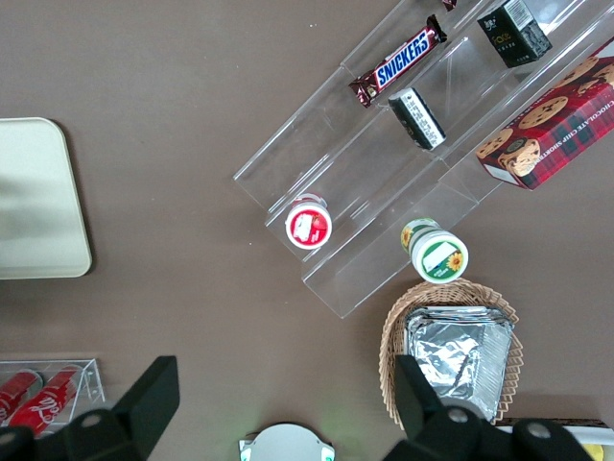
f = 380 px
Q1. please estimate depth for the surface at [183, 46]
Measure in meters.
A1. 0.527 metres

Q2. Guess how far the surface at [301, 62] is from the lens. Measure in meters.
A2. 0.535 metres

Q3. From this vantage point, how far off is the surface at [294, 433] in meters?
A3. 0.693 metres

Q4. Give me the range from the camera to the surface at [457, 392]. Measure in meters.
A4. 0.619 metres

